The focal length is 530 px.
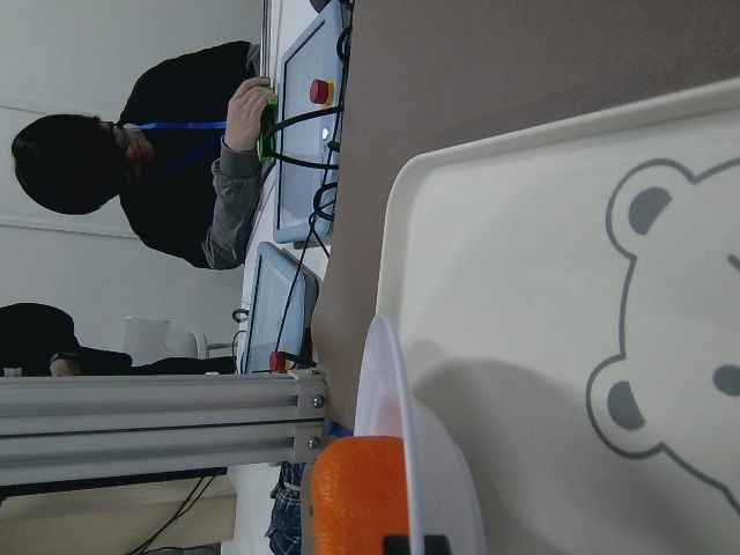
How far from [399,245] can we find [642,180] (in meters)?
0.163

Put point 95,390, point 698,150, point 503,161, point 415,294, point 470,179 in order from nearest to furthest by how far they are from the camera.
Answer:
point 698,150 → point 503,161 → point 470,179 → point 415,294 → point 95,390

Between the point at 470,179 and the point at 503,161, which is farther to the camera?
the point at 470,179

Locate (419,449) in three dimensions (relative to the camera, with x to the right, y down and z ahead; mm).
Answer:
(15, 56, 174)

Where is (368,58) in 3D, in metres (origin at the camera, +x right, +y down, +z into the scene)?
(-0.002, -0.163, 0.400)

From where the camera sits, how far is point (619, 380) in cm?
19.2

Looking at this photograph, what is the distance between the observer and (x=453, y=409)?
27.7cm

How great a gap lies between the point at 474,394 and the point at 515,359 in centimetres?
3.4

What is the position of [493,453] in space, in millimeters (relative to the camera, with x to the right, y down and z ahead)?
(56, 83, 248)

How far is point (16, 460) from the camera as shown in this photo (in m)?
0.326

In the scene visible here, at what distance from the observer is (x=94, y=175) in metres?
1.110

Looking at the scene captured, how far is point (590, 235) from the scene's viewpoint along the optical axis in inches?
8.21

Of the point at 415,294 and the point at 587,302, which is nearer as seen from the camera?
the point at 587,302

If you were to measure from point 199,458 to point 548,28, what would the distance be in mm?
343

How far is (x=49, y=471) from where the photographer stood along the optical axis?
1.089 ft

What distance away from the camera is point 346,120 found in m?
0.427

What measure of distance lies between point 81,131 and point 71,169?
0.272 feet

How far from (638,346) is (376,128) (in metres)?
0.250

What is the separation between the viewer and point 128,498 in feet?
3.225

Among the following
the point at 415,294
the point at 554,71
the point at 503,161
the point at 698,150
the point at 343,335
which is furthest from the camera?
the point at 343,335

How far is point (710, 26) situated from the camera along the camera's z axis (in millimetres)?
173

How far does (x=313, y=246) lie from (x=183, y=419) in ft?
1.379

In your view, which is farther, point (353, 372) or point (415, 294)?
point (353, 372)
